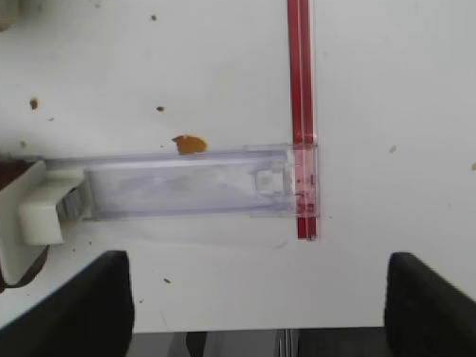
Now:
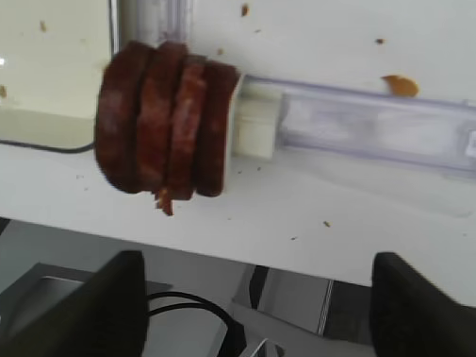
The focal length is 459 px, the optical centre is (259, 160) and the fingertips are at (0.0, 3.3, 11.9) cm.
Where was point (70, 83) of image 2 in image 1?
out of view
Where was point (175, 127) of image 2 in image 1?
out of view
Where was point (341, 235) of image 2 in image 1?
[184, 289]
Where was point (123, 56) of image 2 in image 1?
out of view
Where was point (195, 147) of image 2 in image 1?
out of view
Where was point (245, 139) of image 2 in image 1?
[31, 227]
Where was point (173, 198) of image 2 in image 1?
out of view
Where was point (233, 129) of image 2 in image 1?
[4, 224]
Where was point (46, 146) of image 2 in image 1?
out of view
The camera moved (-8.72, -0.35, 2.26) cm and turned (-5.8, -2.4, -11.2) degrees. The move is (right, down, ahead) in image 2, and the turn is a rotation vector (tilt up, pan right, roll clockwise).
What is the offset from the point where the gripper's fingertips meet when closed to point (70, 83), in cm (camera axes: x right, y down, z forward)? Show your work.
Same point in image 1: out of view, so can't triangulate
Depth by eye ≈ 23.4 cm
Right of the camera = (x − centre x) × depth / focal length = (70 − 259) × 23.4 / 459 = -9.6 cm
Down from the camera = (y − centre y) × depth / focal length = (83 − 160) × 23.4 / 459 = -3.9 cm
From the fingertips = (right, down, depth) − fingertips = (-9.6, -3.9, 23.4) − (0.0, 3.3, 11.9) = (-9.6, -7.2, 11.5) cm
Would the fingertips close on that exact spot? no
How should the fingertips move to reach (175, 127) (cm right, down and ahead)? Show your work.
Same point in image 1: out of view, so can't triangulate
Depth by eye ≈ 16.7 cm
Right of the camera = (x − centre x) × depth / focal length = (175 − 259) × 16.7 / 459 = -3.1 cm
Down from the camera = (y − centre y) × depth / focal length = (127 − 160) × 16.7 / 459 = -1.2 cm
From the fingertips = (right, down, depth) − fingertips = (-3.1, -1.2, 16.7) − (0.0, 3.3, 11.9) = (-3.1, -4.5, 4.8) cm
Would the fingertips close on that exact spot? no
